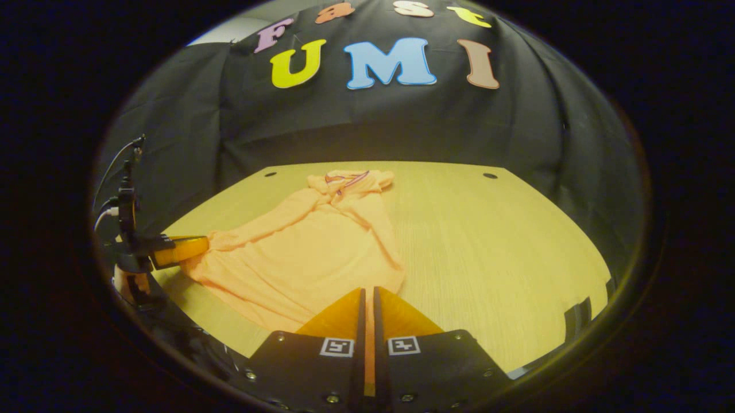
### Quick one: depth of the surface at (228, 144)? (Unit: cm)
Around 79 cm.

### Tell me the distance between the surface at (381, 307) and the surface at (258, 303). (Unit: cm)
Approximately 16 cm.

### From where this photo was taken, how far away is the surface at (258, 303)? (Unit: cm)
Depth: 17 cm.

### What is the Euclidean distance between the surface at (518, 275) and the surface at (445, 327)? (Unit: cm)
Just about 14 cm.

### What is the distance between the camera and the surface at (274, 227)? (Unit: cm)
Somewhere near 32 cm.

### Is the surface at (381, 307) further back in the scene than the surface at (518, 275)? (Y/N)
N

